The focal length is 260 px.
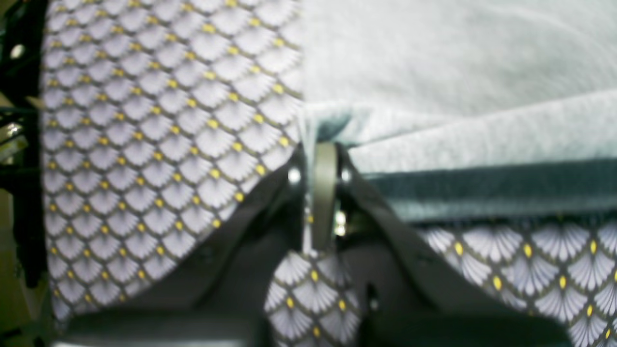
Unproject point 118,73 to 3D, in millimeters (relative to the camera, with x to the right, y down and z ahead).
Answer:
(-178, -94, 237)

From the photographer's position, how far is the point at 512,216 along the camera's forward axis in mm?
162

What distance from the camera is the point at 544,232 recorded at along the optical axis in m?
0.158

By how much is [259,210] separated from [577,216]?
0.627 ft

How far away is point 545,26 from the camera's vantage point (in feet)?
0.520

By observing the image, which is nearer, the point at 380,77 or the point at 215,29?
the point at 380,77

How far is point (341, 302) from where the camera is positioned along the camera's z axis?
0.187 m

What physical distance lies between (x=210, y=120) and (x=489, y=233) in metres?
0.219

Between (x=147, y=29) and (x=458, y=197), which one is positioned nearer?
(x=458, y=197)

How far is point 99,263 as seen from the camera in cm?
23.7

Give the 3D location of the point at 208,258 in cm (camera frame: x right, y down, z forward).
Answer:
(-2.4, 1.9, 6.1)

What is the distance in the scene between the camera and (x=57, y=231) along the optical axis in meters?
0.249

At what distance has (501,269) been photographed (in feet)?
0.534

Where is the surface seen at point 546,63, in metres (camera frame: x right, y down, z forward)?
(0.142, -0.069, 0.157)

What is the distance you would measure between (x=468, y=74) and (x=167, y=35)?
0.240 meters

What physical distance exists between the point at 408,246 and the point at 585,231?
0.163 meters

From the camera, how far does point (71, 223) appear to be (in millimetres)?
247

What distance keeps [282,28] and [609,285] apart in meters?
0.272

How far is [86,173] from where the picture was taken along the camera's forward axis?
0.804 ft

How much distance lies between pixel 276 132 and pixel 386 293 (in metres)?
0.155

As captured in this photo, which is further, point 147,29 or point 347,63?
point 147,29
